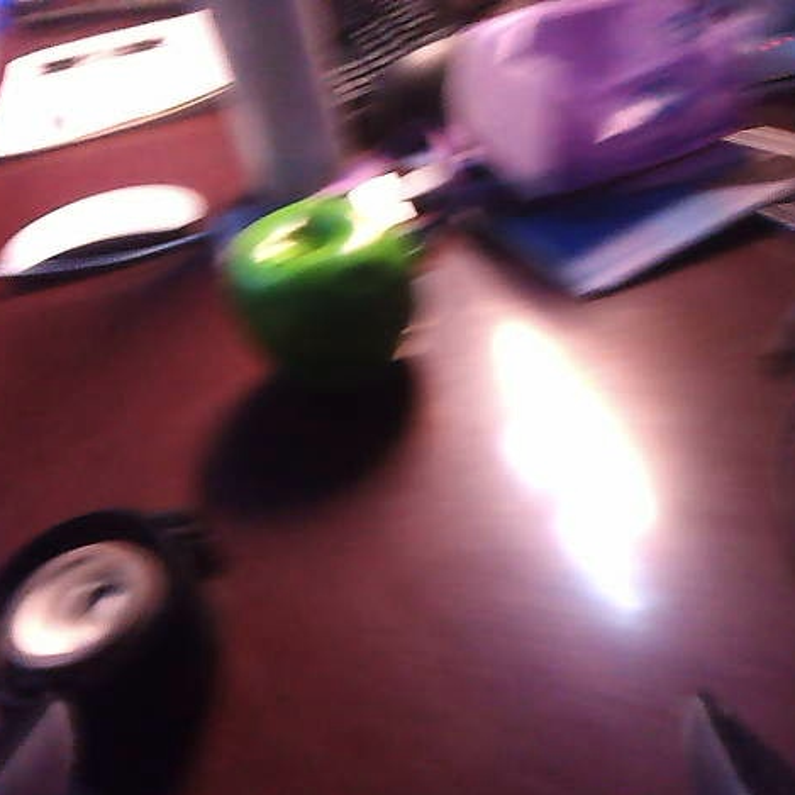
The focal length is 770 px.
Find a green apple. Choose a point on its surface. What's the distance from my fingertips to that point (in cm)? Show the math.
Where the fingertips would meet: at (376, 704), depth ≈ 9.6 cm
Green apple: at (321, 292), depth ≈ 28.7 cm
Forward = object depth - fingertip depth = 28.7 - 9.6 = 19.1 cm
Right of the fingertips ≈ -3.9 cm
Down from the fingertips ≈ -7.9 cm
Straight-line distance = √(forward² + right² + down²) = √(19.1² + (-3.9)² + (-7.9)²) = 21.0 cm
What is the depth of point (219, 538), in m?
0.28
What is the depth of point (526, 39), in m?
0.39
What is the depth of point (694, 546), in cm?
25.2
